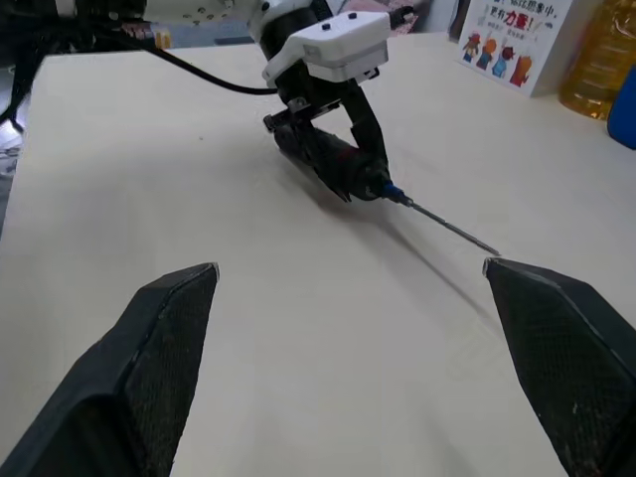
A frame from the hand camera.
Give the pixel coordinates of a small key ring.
not in view
